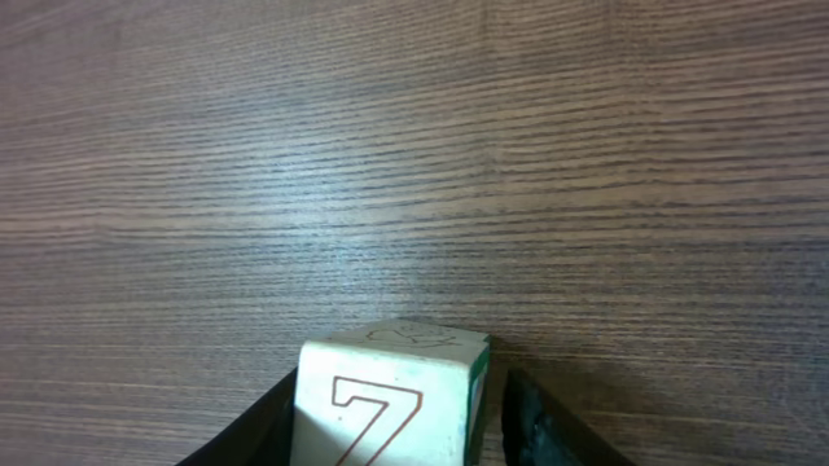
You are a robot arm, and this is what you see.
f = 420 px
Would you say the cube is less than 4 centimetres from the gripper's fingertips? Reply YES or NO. YES
